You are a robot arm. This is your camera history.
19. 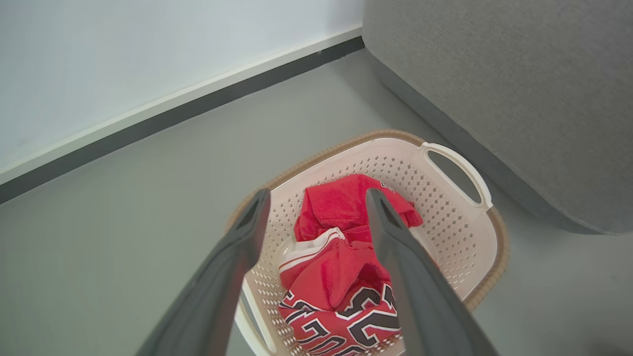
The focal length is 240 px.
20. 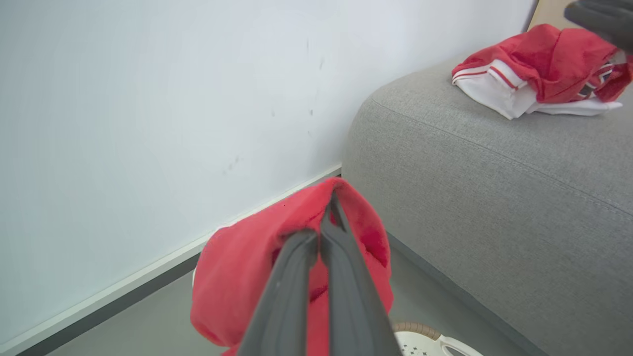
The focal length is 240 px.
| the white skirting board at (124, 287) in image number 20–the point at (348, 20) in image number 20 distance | 65 cm |
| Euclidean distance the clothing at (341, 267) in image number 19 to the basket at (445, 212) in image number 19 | 18 cm |
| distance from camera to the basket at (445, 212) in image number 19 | 35 cm |
